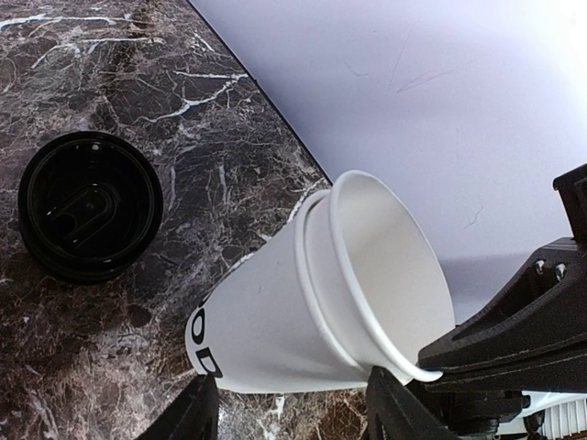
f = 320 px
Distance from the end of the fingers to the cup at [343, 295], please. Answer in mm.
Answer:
roughly 37 millimeters
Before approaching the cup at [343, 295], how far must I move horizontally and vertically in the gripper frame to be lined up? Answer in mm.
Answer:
right: 13 millimeters / up: 34 millimeters
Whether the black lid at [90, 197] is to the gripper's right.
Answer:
no
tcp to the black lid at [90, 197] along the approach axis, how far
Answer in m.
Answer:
roughly 0.10 meters
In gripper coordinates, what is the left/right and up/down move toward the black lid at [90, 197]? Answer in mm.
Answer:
left: 124 millimeters / up: 32 millimeters
